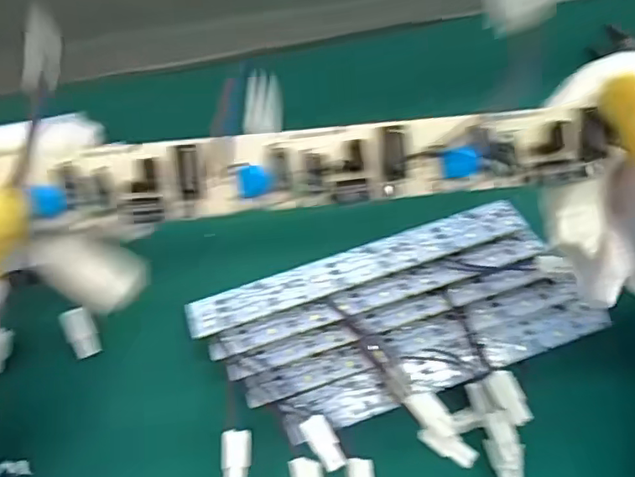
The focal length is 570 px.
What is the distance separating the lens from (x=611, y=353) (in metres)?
0.322

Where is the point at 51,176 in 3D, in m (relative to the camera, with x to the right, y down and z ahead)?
(-0.080, -0.018, 0.170)

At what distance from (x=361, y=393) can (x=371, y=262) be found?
72 mm

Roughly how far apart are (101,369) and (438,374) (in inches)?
7.33

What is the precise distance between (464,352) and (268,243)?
0.456 feet

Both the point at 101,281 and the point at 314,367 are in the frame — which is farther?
the point at 314,367

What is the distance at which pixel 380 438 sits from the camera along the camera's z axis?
33.4 centimetres

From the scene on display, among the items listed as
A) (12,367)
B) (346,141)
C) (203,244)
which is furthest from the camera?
(203,244)

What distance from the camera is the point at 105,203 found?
0.175 metres

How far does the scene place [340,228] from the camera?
14.85 inches

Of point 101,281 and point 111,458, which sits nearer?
point 101,281

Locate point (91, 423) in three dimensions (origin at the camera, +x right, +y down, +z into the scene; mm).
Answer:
(-124, 101, 305)

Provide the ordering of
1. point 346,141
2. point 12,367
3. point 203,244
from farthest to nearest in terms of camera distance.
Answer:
point 203,244, point 12,367, point 346,141

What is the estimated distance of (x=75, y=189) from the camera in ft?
0.565

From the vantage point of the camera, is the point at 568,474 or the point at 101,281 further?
the point at 568,474

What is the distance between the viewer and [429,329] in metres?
0.314

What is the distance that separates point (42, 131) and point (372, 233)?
239mm

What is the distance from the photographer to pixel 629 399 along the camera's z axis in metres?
0.314

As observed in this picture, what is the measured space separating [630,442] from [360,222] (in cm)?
20.1

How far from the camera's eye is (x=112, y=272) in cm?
19.3

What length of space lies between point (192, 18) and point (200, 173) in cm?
41.1

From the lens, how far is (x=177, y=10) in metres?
0.528

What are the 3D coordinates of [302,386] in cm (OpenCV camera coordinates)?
(-0.8, 7.8, 29.4)
